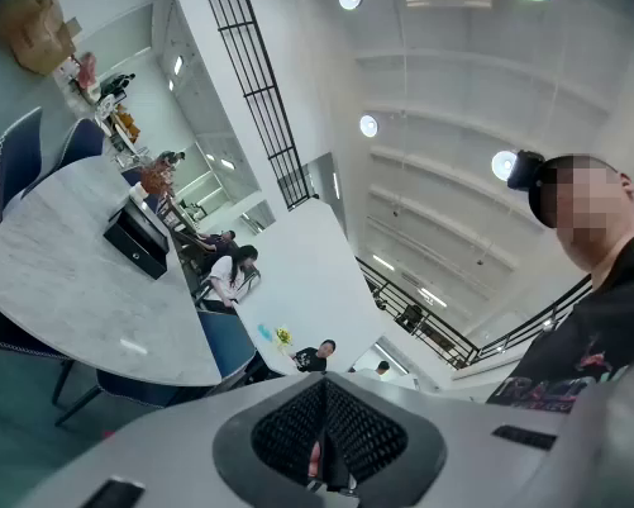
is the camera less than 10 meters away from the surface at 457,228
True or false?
true

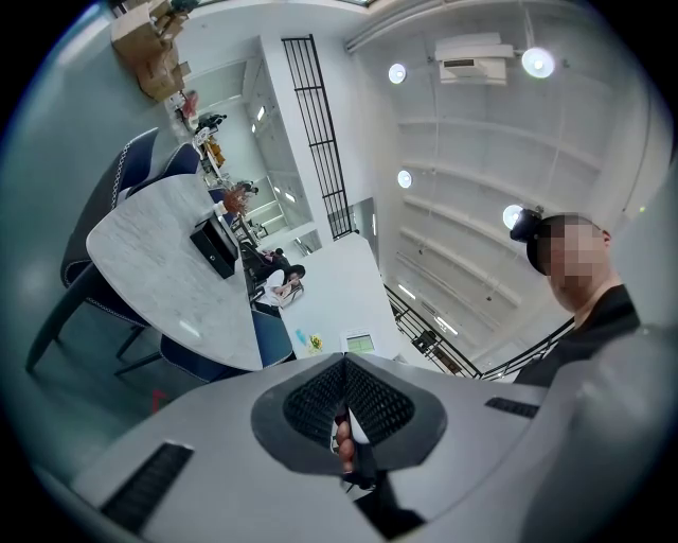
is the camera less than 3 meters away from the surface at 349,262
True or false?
false

